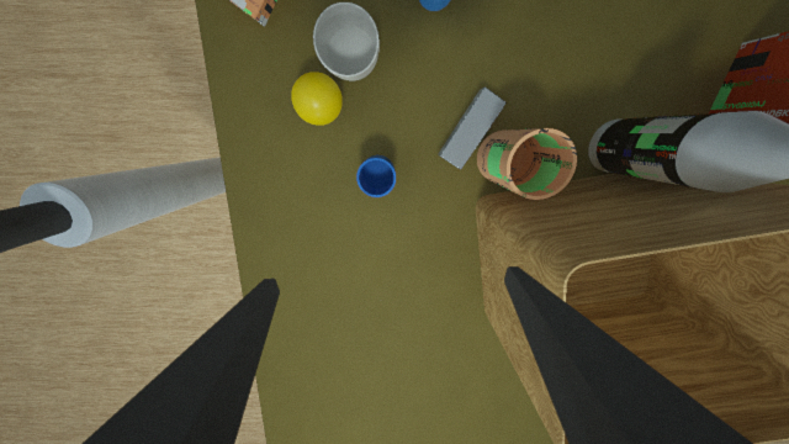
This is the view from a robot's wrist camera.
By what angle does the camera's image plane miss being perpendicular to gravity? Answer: 17 deg.
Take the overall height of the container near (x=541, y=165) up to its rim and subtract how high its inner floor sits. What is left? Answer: 10 centimeters.
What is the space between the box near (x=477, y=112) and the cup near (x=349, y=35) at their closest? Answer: 12 centimeters.
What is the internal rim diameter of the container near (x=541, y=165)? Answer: 6 centimeters.
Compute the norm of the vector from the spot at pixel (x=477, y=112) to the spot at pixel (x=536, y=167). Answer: 10 centimeters.
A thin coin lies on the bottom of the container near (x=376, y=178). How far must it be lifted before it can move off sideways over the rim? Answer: 4 centimeters.
